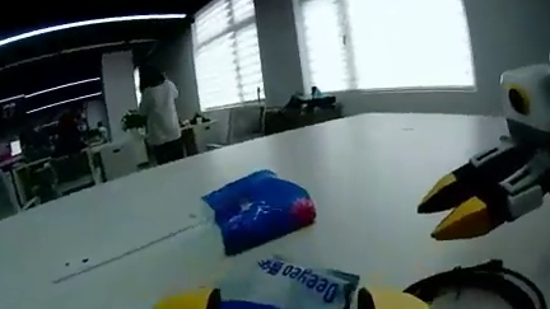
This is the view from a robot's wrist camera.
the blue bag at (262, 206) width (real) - 12 centimetres.
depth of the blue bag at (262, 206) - 34 centimetres.
